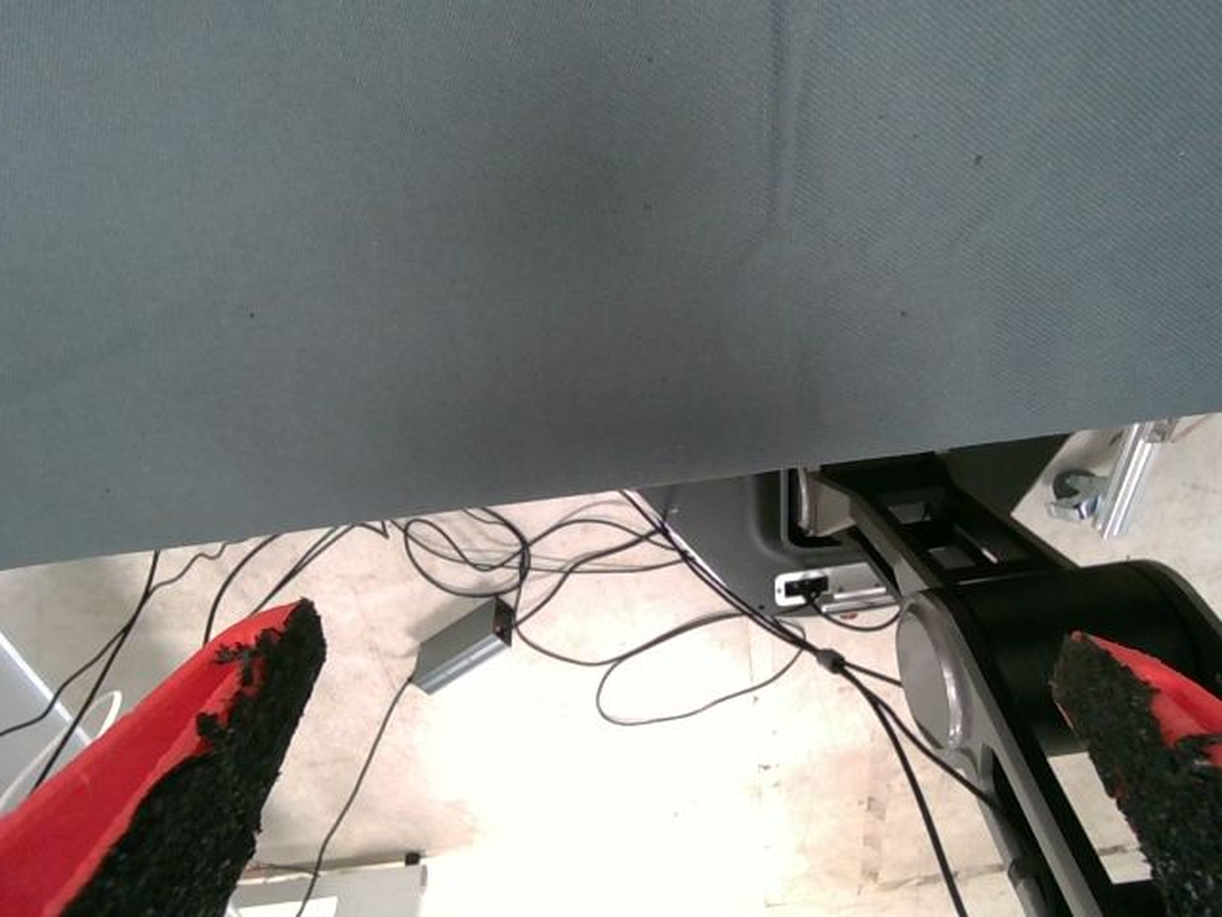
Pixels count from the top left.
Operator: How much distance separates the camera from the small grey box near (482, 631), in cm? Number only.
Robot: 135.3
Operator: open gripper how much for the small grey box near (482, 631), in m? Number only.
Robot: 0.094
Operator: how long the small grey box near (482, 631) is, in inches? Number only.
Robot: 8.4
